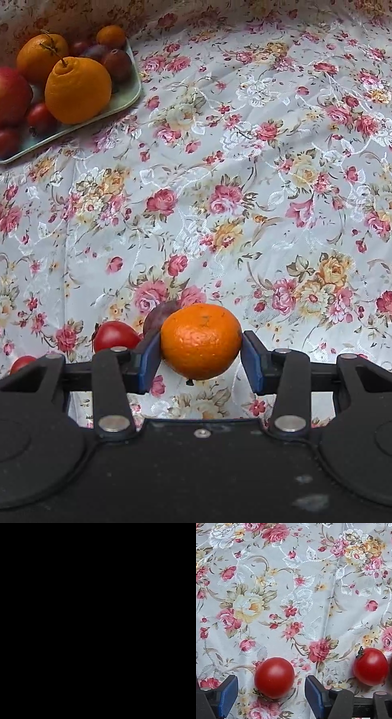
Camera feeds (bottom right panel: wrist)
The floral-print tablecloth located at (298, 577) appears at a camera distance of 7.8 in.
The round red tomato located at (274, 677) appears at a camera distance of 6.3 in.
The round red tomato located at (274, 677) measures 1.3 in across.
